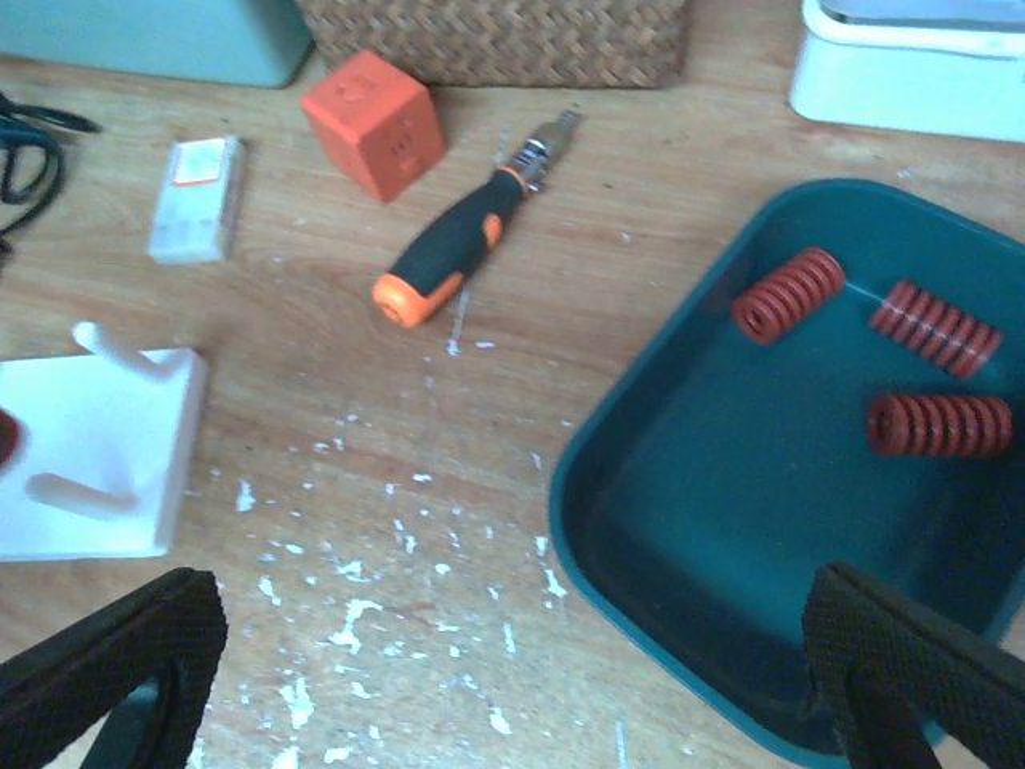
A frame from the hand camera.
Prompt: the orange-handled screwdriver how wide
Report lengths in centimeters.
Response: 3.0 centimeters

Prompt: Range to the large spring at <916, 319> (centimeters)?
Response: 30.7 centimeters

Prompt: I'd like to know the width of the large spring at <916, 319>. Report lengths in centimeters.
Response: 2.8 centimeters

